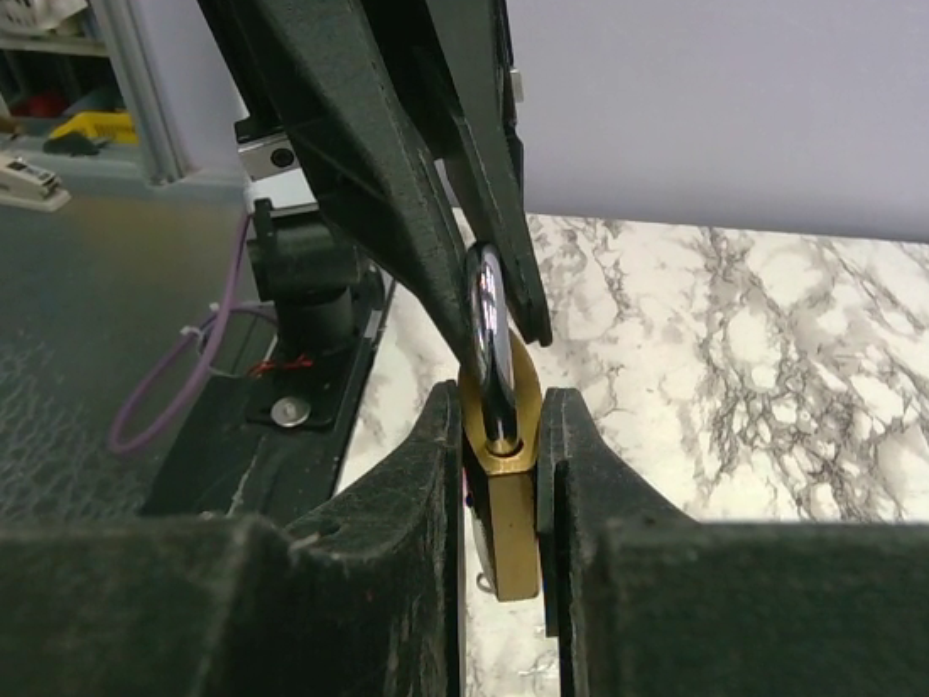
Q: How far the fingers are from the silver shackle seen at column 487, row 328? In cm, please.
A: roughly 2.8 centimetres
